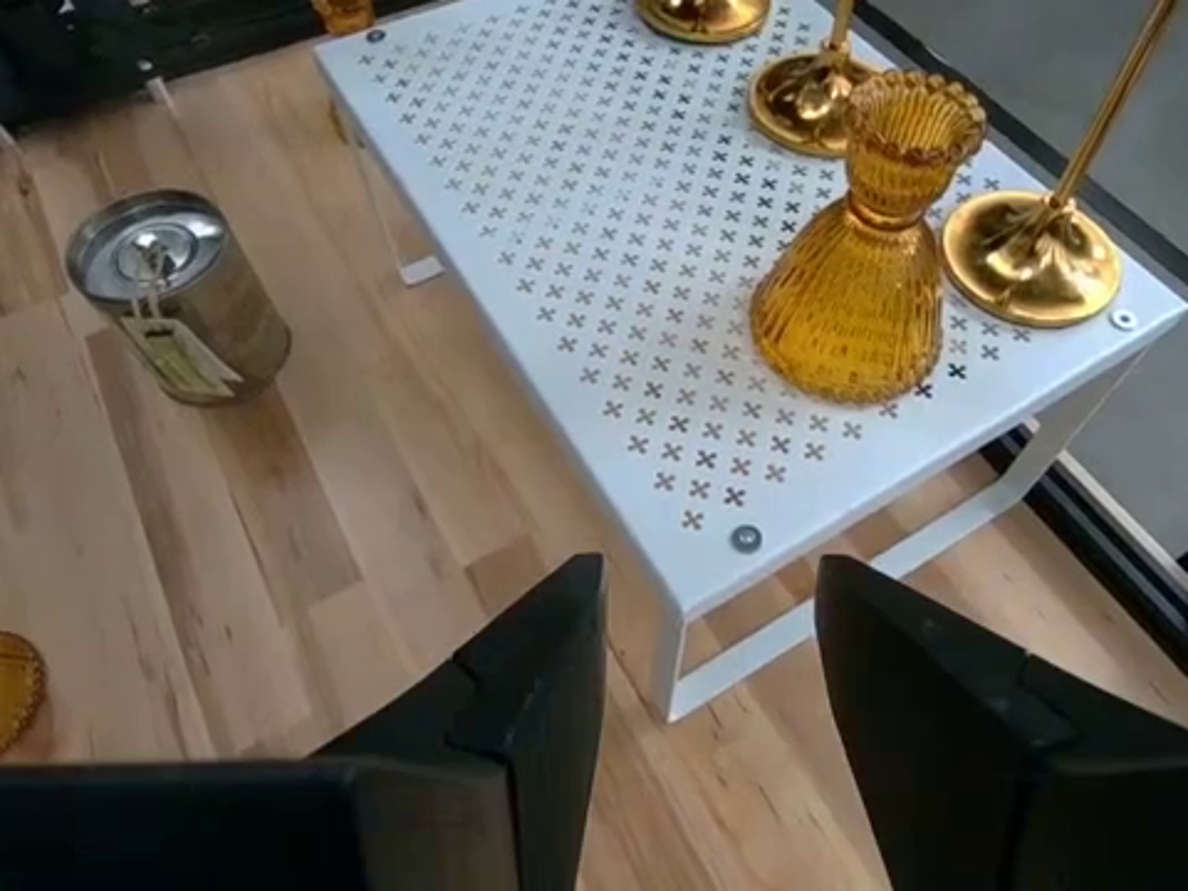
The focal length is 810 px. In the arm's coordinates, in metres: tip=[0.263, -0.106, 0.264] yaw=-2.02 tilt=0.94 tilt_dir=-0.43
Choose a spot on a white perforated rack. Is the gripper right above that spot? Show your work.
White perforated rack: at (659, 325)
Going straight down, the gripper lands at: (691, 852)
Error right in the image ~ -0.012 m
Error up in the image ~ 0.153 m
Image right, in the arm's axes = (cos(yaw), sin(yaw)) = (cos(-2.02), sin(-2.02)) = (-0.434, -0.901)
Image up, in the arm's axes = (-sin(yaw), cos(yaw)) = (0.901, -0.434)
Move = error right * image right + error up * image up = -0.012 * (-0.434, -0.901) + 0.153 * (0.901, -0.434) = (0.143, -0.056) m
New position = tip + move = (0.263, -0.106) + (0.143, -0.056) = (0.406, -0.162) m
Distance to move = sqrt(0.143**2 + (-0.056)**2) = 0.154 m
Lined up (within 0.02 m)? 0.154 >= 0.02, so no
